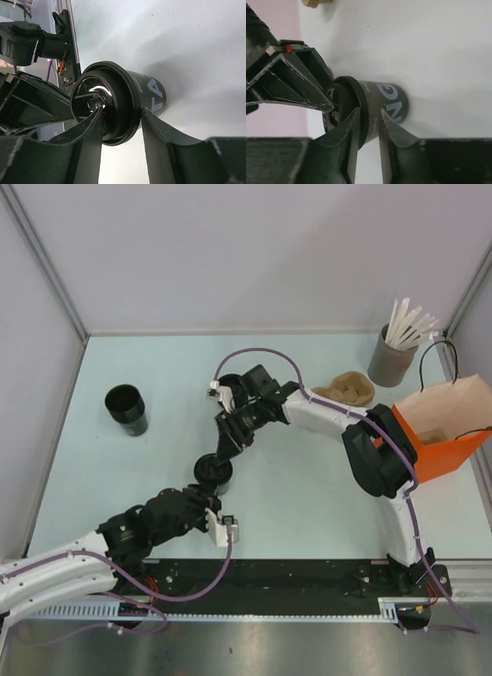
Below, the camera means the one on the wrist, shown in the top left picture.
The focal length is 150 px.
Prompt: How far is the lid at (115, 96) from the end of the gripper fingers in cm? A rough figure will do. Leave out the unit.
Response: 2

